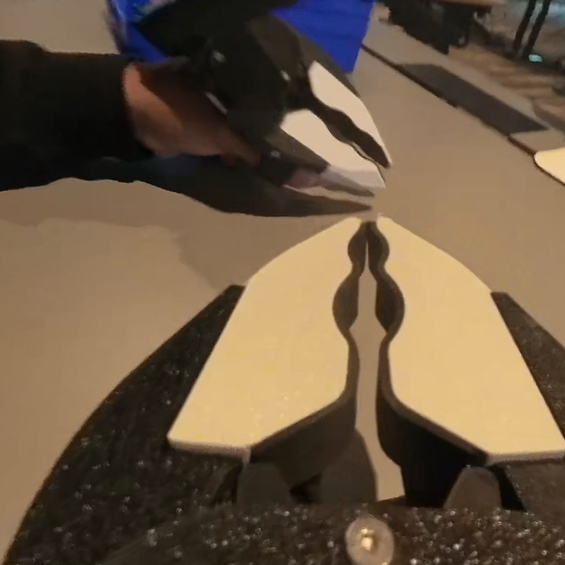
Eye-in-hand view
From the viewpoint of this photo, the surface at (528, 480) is 2.2 inches away.
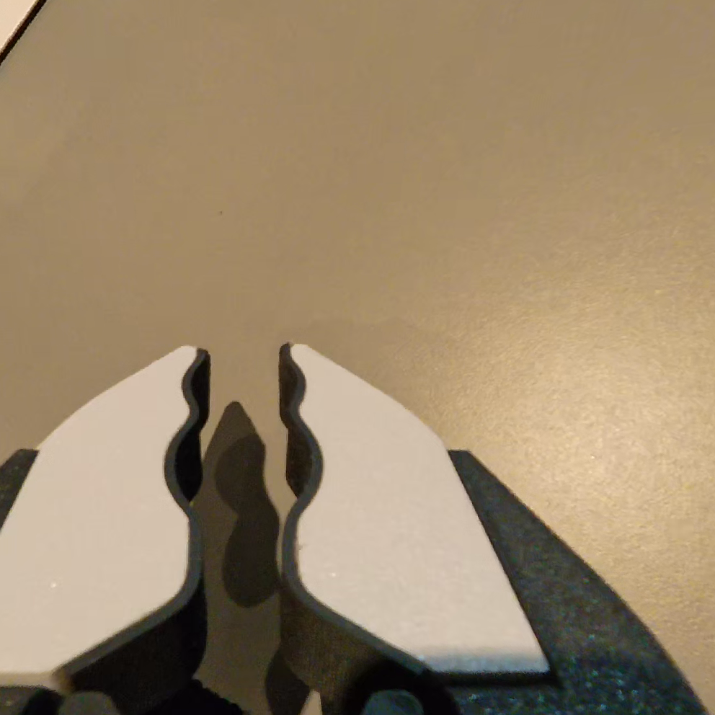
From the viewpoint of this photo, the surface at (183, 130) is 8.1 inches away.
